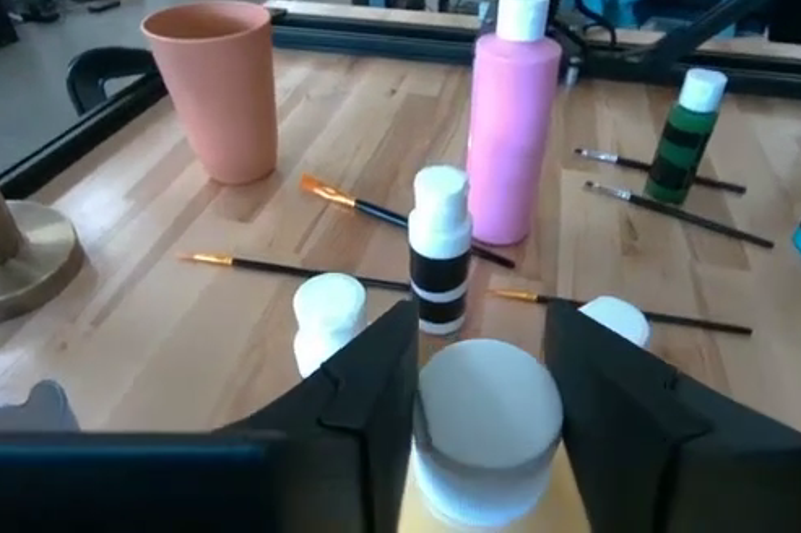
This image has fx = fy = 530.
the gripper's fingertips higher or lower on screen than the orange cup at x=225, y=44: lower
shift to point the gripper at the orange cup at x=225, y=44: 15 centimeters left and 6 centimeters up
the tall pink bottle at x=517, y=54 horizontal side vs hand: right
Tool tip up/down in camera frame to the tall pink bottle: up
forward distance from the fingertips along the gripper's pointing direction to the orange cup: 27 centimeters
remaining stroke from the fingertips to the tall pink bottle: 21 centimeters
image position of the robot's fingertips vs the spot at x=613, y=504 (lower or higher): higher
